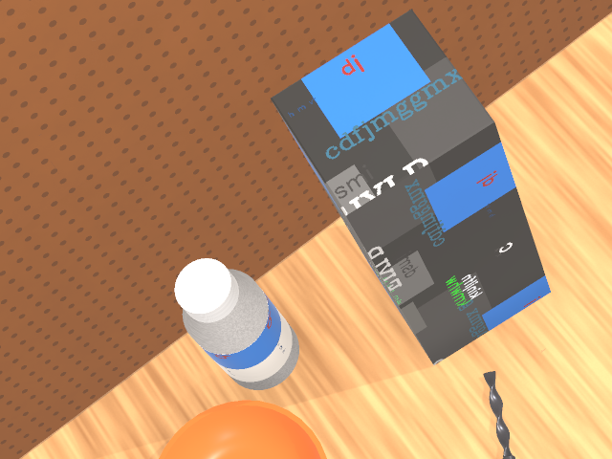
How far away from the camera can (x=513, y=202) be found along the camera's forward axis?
71.3 cm

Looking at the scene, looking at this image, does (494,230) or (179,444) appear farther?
(179,444)

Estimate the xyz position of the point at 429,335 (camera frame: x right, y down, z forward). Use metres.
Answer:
(0.064, 0.055, 0.787)

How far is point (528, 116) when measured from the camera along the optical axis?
2.848ft

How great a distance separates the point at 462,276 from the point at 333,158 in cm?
12.6

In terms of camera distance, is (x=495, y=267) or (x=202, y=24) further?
(x=202, y=24)

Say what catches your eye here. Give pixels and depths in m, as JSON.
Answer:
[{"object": "box", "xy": [419, 184], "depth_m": 0.655}]

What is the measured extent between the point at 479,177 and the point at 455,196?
14 millimetres

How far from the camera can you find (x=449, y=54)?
137.8cm

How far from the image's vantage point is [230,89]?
4.023ft

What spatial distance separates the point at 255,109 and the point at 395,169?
0.629m

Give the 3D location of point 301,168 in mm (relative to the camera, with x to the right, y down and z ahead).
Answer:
(-4, -55, 1376)

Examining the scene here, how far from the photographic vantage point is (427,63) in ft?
2.179

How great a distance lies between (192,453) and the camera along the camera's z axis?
82.7cm

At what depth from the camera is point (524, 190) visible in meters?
0.850

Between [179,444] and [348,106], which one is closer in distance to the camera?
[348,106]

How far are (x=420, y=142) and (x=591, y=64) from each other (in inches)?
10.06

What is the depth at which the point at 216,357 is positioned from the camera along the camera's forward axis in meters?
0.798
